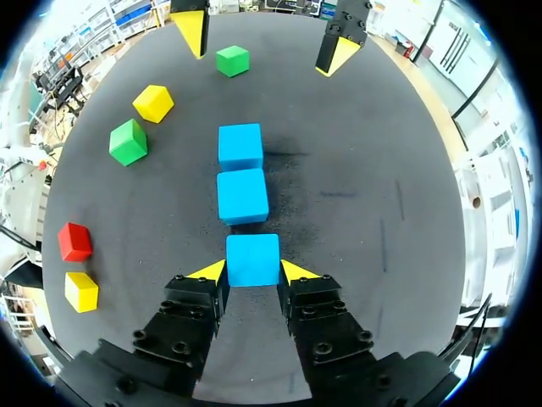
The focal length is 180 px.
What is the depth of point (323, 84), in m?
0.184
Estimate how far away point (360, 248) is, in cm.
12.6
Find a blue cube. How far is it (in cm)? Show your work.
Position in the image: (251, 259)
Edges: (226, 261), (280, 259)
Size in pixels = √((280 - 226)² + (261 - 259)²) = 54 px
True size ≈ 3.0 cm
Depth = focal length × true size / size in pixels = 180 × 3.0 / 54 = 10.0 cm
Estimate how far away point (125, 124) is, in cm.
12.8
